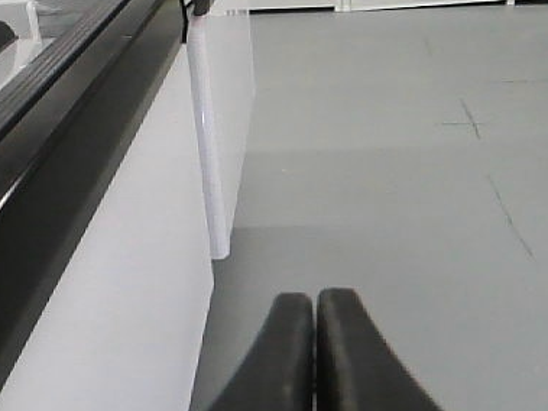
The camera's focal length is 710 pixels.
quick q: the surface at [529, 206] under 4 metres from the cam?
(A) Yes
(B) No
(A) Yes
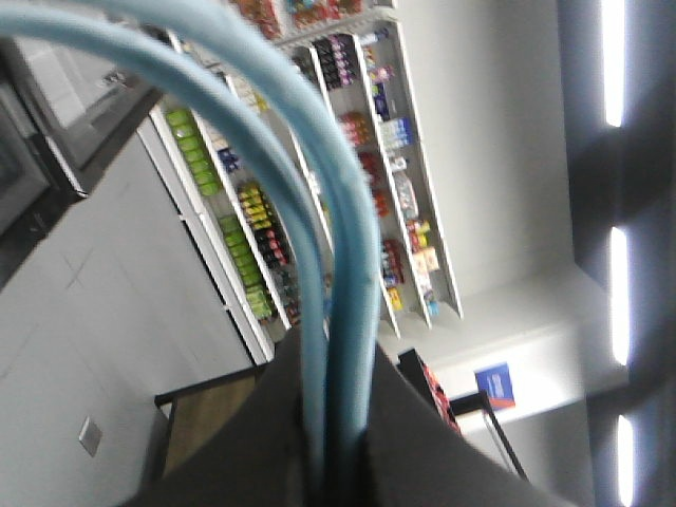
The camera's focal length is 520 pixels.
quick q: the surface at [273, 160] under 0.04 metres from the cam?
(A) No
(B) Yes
(A) No
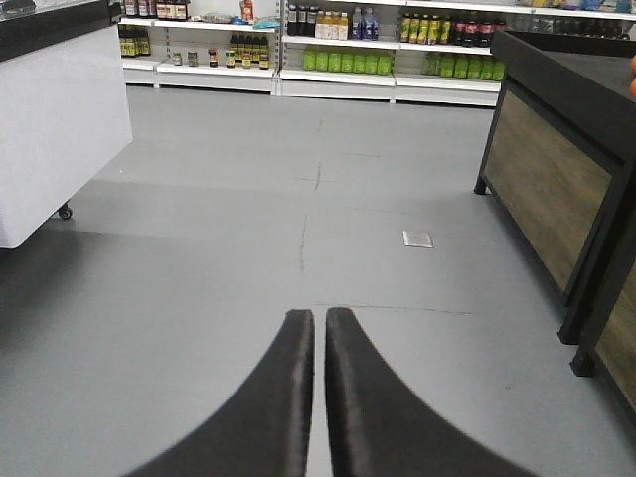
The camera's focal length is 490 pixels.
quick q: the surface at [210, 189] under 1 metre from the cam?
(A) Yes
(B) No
(B) No
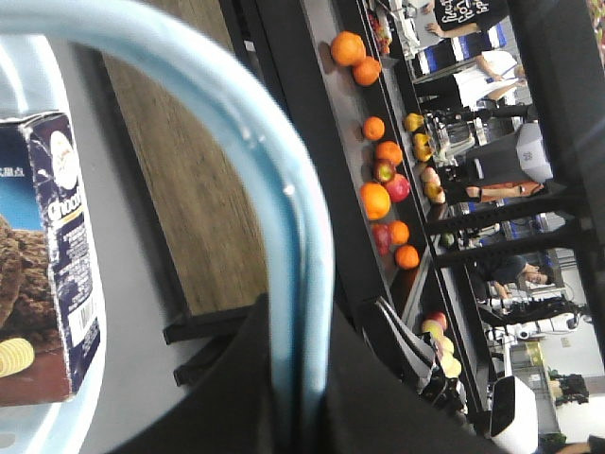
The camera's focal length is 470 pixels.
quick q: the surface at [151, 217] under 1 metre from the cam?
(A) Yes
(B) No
(B) No
